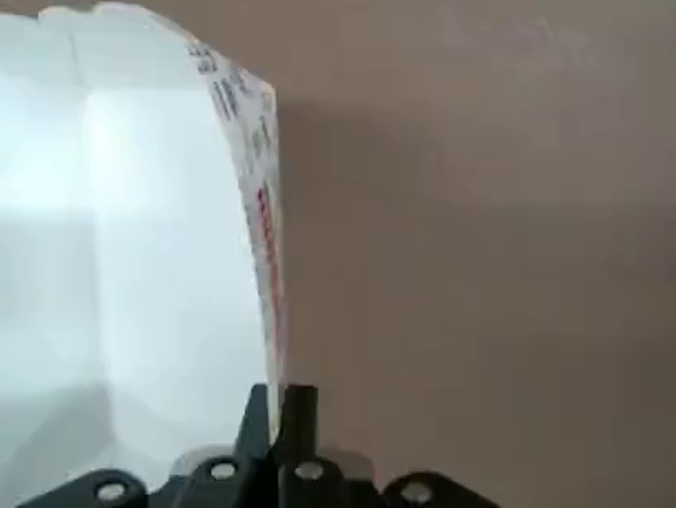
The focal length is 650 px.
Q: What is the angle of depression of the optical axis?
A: approx. 78°
